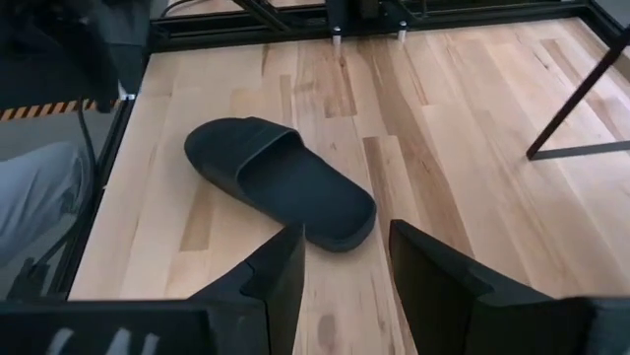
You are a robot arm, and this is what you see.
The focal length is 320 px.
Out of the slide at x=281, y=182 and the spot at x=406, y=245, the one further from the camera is the slide at x=281, y=182.
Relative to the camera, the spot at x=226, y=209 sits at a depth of 352 mm.
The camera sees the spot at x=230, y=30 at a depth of 518 mm.
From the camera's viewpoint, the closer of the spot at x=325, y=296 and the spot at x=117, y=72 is the spot at x=117, y=72.
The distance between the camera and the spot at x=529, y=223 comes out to 332 mm.
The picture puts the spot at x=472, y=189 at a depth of 356 mm.
